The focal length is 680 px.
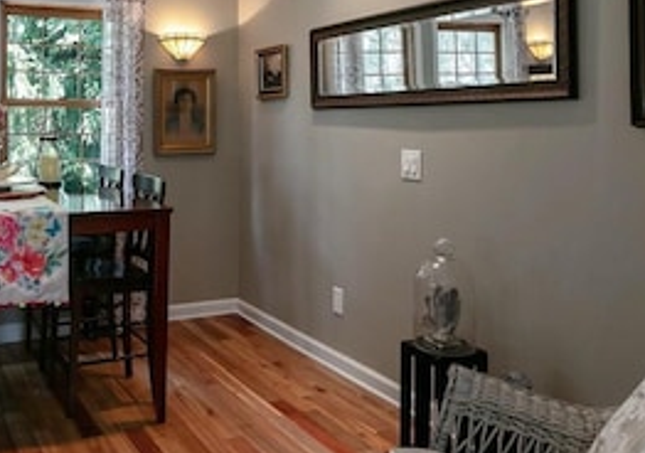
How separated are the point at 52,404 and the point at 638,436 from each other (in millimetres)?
2353

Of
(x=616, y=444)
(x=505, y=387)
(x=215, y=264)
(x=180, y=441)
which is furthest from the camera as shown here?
(x=215, y=264)

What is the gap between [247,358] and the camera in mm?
3742

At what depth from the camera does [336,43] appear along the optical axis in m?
3.39

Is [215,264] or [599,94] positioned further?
[215,264]

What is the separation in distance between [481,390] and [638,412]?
0.41 meters

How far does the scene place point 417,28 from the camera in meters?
2.93

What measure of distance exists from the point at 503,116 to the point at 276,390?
163cm

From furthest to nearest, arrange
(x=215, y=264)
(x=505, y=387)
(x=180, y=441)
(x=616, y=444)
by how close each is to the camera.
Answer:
(x=215, y=264)
(x=180, y=441)
(x=505, y=387)
(x=616, y=444)

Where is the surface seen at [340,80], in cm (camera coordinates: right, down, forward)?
(7, -74, 338)

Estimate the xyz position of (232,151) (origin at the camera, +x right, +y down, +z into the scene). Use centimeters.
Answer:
(-60, -50, 435)

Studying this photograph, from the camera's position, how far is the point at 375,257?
3.32 metres

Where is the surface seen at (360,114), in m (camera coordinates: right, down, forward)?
(0.16, -0.55, 3.32)

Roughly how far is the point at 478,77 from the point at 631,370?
1.09 m

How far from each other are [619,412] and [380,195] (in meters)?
1.73

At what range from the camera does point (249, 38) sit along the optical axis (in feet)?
13.6

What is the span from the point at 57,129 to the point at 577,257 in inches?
111

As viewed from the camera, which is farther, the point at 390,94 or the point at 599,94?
the point at 390,94

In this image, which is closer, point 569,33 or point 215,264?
point 569,33

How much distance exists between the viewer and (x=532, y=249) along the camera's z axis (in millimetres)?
2639

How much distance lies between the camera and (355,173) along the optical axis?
11.1ft

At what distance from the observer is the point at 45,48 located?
3689 mm

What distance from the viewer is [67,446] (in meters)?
2.65
